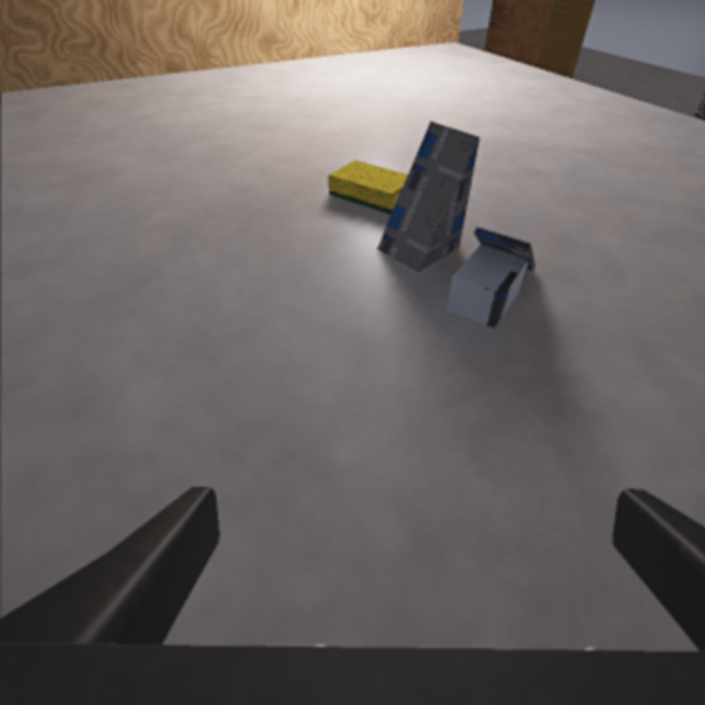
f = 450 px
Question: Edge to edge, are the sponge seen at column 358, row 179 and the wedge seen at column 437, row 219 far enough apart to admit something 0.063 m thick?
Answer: No

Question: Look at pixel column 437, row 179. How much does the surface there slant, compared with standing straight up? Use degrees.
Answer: 31 degrees

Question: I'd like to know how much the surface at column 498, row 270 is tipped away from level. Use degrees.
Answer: 0 degrees

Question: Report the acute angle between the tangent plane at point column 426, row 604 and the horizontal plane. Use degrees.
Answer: 0 degrees

